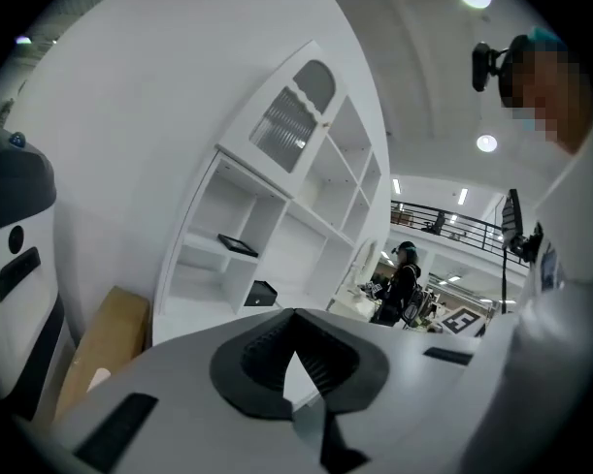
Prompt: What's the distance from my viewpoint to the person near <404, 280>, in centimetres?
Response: 124.5 centimetres

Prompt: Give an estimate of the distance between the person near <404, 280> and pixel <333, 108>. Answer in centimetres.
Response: 154.7 centimetres

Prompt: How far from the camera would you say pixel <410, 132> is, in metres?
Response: 3.324 metres

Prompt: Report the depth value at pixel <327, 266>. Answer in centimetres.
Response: 106.9 centimetres

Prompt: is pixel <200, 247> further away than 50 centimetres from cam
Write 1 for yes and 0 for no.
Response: 0

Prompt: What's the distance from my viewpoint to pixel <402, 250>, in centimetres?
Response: 142.3 centimetres

